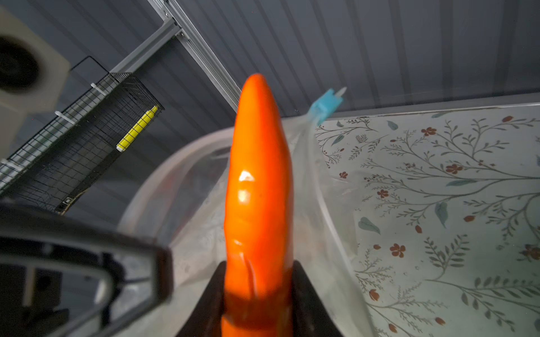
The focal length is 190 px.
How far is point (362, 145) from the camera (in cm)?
37.1
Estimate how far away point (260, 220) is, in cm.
6.8
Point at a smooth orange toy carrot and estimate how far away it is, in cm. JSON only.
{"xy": [257, 314], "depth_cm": 6.6}
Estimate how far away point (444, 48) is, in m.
0.291
